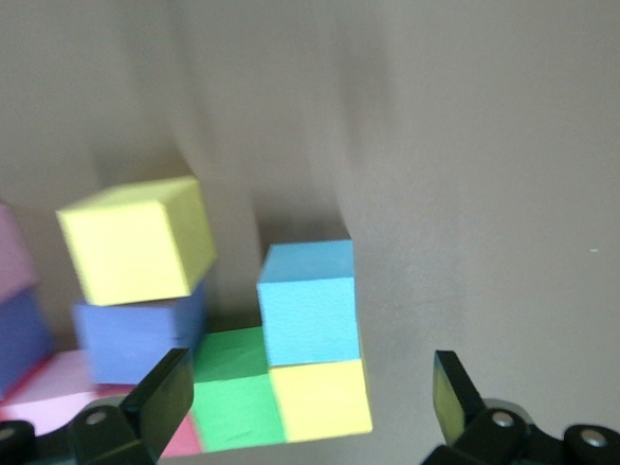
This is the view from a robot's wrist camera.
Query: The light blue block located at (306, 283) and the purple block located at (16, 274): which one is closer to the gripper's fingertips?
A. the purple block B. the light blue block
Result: B. the light blue block
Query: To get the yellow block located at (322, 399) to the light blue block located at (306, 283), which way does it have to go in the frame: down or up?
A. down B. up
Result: B. up
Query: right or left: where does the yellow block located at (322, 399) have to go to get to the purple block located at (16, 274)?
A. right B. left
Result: B. left
